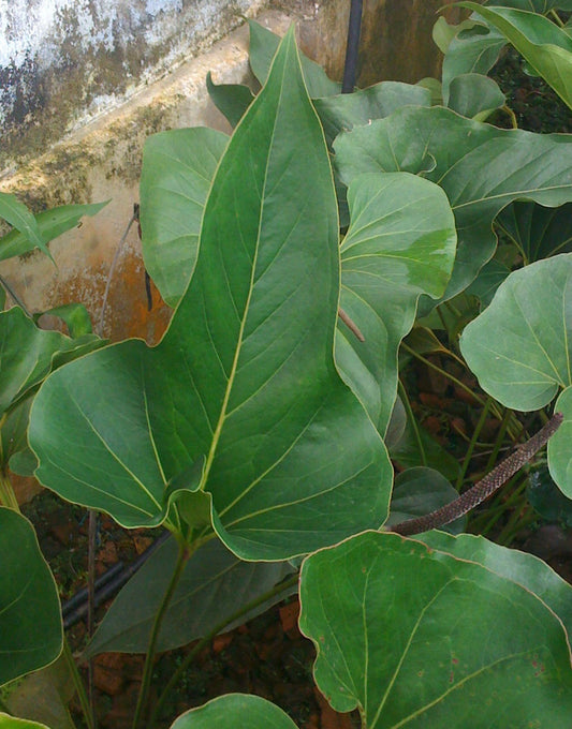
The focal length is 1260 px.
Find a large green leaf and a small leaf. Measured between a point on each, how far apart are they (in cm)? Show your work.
Large green leaf: pixel (235, 362), depth ≈ 82.7 cm
Small leaf: pixel (390, 278), depth ≈ 100.0 cm
Offset across the image ≈ 13.4 cm
Depth offset = 100.0 - 82.7 = 17.3 cm
Total distance = √(offset across the image² + depth offset²) = √(13.4² + 17.3²) = 21.9 cm
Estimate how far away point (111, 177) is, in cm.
130.8
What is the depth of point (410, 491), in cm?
114.7
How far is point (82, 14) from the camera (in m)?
1.247
